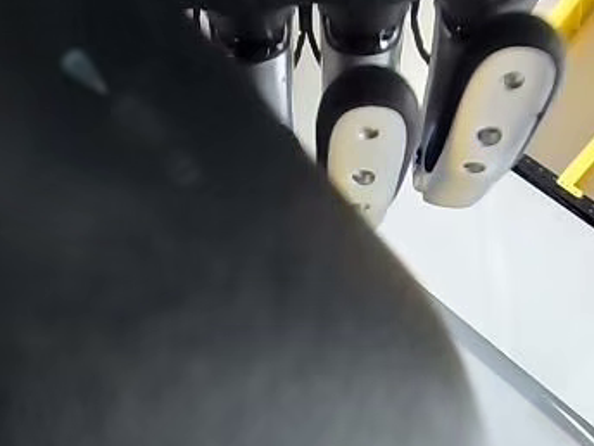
Along the camera's viewing axis, the surface at x=449, y=350 is 6.3 cm out.
The surface at x=287, y=400 has a depth from the camera of 5.0 cm.
The distance from the camera to the surface at x=368, y=244 is 6.3 cm.
